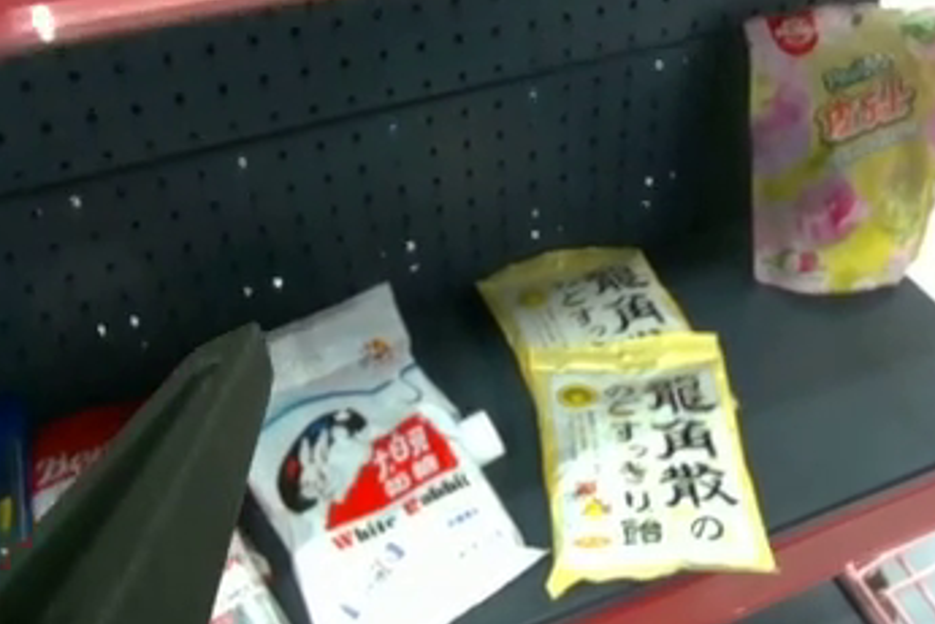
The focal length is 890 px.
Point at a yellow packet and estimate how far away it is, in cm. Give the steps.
Pixel: (651, 497)
Opposite edges: (546, 472), (740, 450)
Size in the image = sqrt((740 - 546)^2 + (472 - 450)^2) = 195 px
Physical size: about 12.1 cm
Depth = focal length * physical size / size in the image = 890 * 12.1 / 195 = 55.2 cm
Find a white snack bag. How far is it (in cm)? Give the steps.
Pixel: (386, 516)
Opposite edges: (277, 531), (458, 427)
Size in the image = sqrt((458 - 277)^2 + (531 - 427)^2) = 209 px
Physical size: about 12.1 cm
Depth = focal length * physical size / size in the image = 890 * 12.1 / 209 = 51.5 cm
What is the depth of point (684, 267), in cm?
70.2
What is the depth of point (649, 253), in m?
0.711
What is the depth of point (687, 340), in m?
0.624
